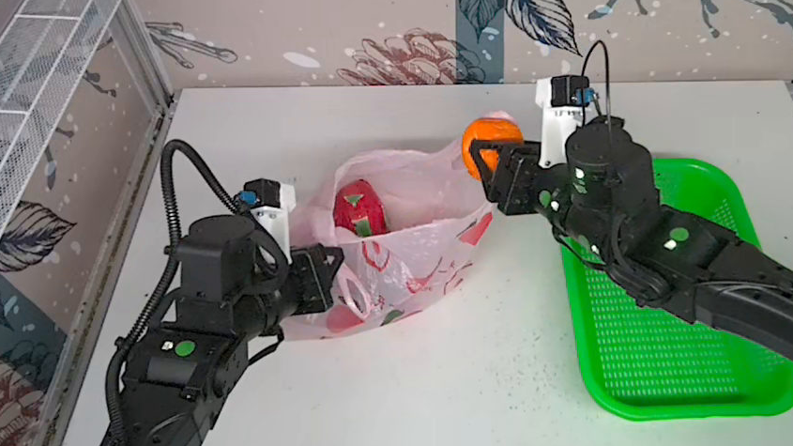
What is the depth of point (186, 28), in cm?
119.8
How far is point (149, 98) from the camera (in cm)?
126.6
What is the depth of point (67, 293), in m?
1.00
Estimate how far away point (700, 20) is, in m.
1.20
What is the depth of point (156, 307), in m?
0.60
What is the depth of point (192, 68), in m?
1.25
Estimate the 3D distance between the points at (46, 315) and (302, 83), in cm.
56.9
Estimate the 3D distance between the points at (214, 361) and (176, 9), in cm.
78.7
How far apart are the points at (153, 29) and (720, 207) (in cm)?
97.9
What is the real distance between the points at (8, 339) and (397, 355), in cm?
50.0
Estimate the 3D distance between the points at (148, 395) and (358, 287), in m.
0.31
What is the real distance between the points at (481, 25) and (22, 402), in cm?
88.0
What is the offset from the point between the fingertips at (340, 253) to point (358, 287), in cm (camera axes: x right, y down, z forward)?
2.0, 4.1, 0.6
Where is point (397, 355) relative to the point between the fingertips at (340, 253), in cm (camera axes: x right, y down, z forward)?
5.8, 15.4, 11.4
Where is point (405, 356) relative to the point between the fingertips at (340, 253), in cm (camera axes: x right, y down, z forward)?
6.9, 15.6, 11.8
